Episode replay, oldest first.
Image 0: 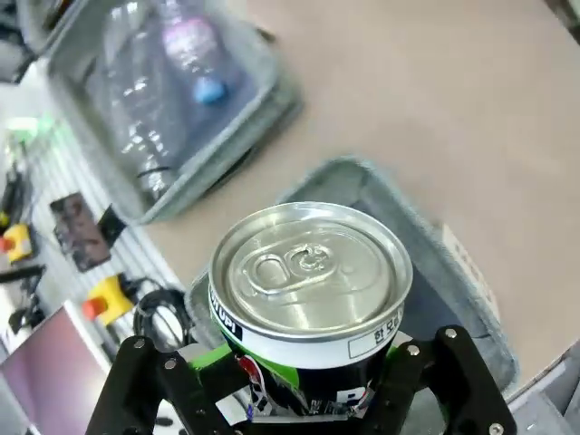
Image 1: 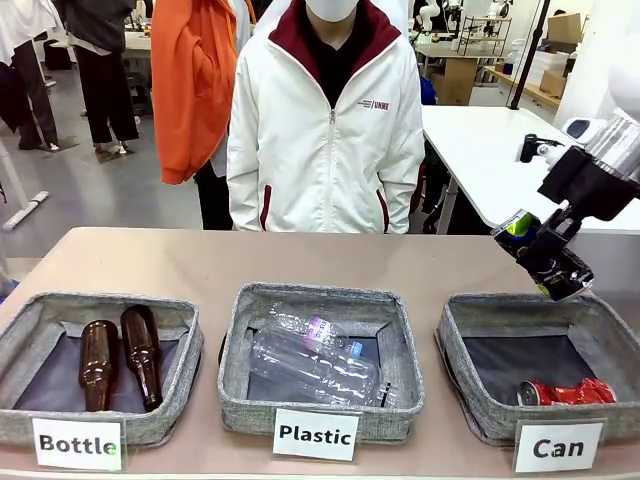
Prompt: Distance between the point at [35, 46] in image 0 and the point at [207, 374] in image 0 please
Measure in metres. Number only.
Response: 0.565

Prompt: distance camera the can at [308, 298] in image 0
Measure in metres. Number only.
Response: 0.093

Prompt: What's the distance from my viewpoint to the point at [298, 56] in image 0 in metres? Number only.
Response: 0.335

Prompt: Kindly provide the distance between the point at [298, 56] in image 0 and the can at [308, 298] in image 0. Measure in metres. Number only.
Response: 0.320

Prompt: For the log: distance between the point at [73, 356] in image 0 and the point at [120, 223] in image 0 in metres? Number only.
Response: 0.327

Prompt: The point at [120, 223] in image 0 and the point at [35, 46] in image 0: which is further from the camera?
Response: point at [120, 223] in image 0

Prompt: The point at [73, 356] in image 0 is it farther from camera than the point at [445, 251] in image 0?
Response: Yes.

